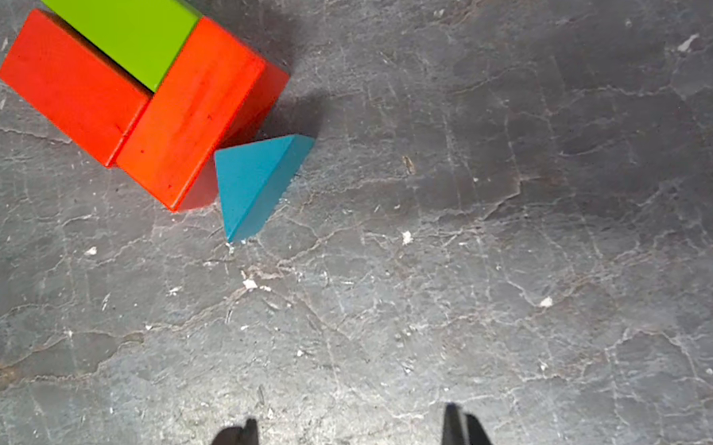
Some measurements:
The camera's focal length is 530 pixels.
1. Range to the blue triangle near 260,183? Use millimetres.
About 184 mm
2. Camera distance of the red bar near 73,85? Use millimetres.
About 189 mm
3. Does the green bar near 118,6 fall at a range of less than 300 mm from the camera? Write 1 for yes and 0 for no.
1
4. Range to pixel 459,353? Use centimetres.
About 20.3 cm
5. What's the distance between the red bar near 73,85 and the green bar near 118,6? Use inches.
About 1.3 in
